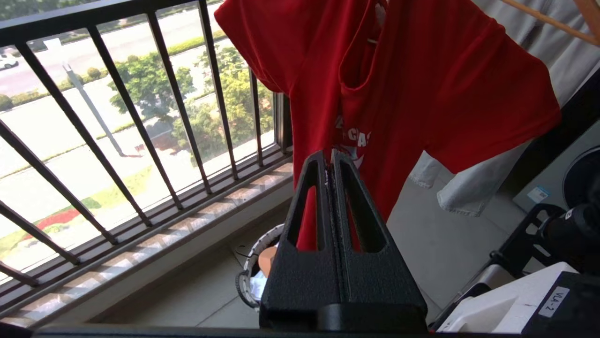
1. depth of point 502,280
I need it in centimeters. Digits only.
44
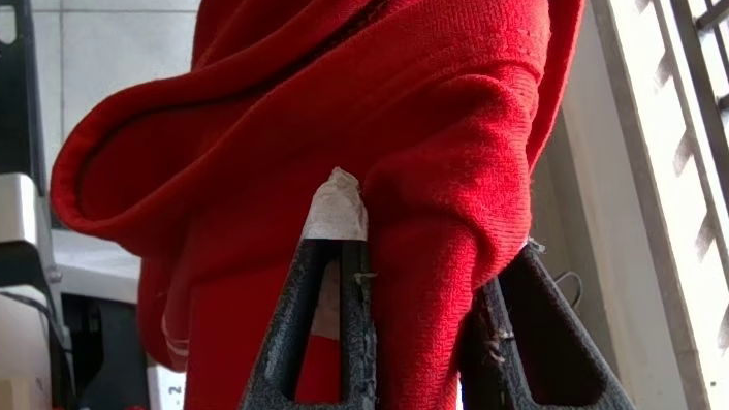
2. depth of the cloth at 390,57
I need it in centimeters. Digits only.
15
